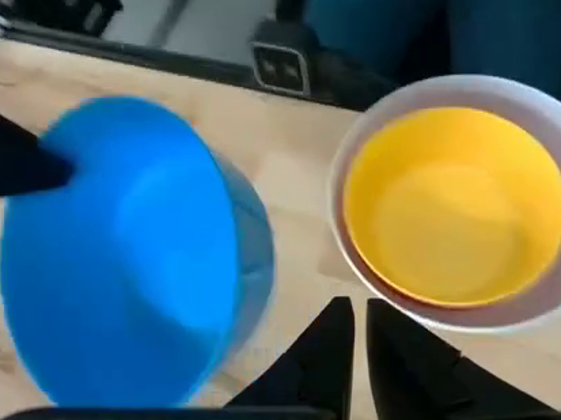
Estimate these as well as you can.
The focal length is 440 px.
how far till the fingertips are even with the yellow bowl @ [457, 203]
Options: 19 centimetres | 29 centimetres
19 centimetres

How far does the blue bowl @ [136, 253] sit to either side of the jaws?
Options: 10 centimetres right | 10 centimetres left
10 centimetres left

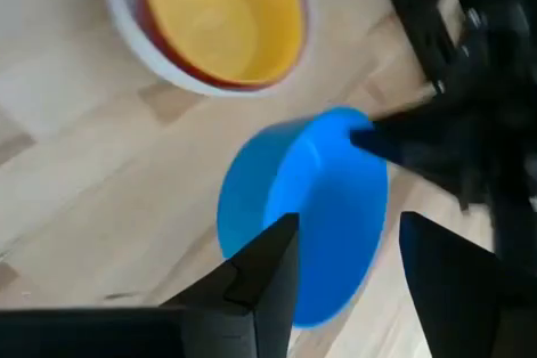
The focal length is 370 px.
how far till the fingertips are even with the blue bowl @ [299, 172]
Options: 3 centimetres | 6 centimetres | 12 centimetres
12 centimetres

How far does the white bowl @ [137, 41] sit to either side of the jaws?
Options: 13 centimetres right | 13 centimetres left
13 centimetres left

